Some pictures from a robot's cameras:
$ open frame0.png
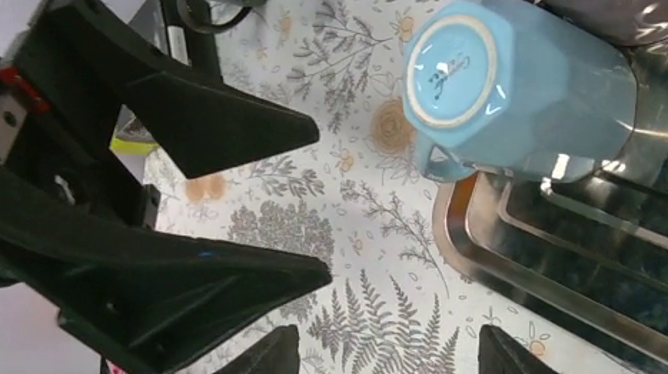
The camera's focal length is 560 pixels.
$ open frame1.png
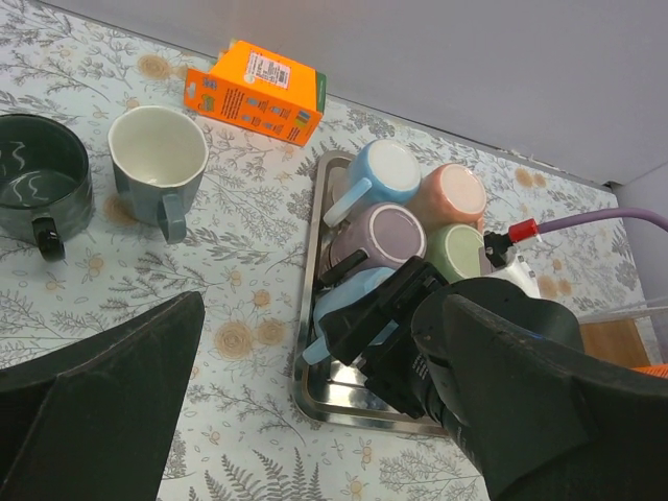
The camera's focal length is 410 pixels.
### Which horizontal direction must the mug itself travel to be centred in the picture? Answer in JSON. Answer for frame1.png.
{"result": "right"}

